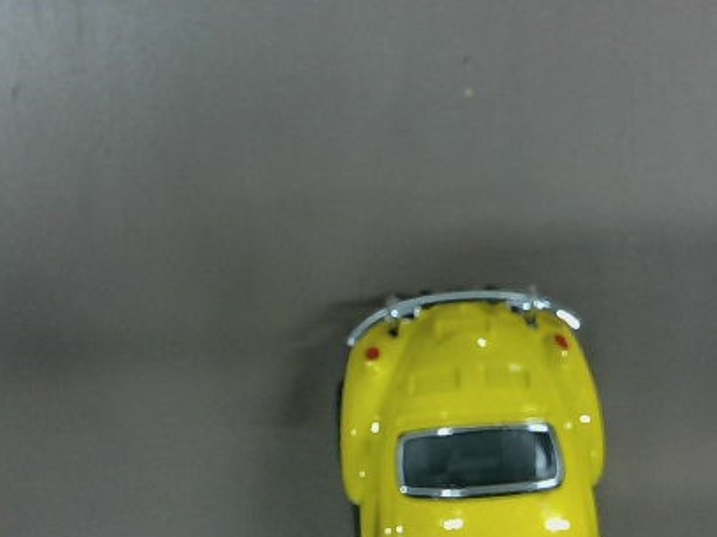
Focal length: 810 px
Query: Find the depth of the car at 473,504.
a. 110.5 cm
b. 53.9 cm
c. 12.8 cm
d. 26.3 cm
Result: c.
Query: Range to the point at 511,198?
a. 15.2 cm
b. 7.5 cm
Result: a.
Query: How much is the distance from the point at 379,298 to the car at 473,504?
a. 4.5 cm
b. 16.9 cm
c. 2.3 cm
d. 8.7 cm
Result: a.
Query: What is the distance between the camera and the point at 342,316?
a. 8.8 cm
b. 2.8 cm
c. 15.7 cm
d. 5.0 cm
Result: c.
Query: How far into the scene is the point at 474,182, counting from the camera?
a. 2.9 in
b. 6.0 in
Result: b.
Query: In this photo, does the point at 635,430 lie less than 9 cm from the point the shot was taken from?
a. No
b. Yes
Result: a.
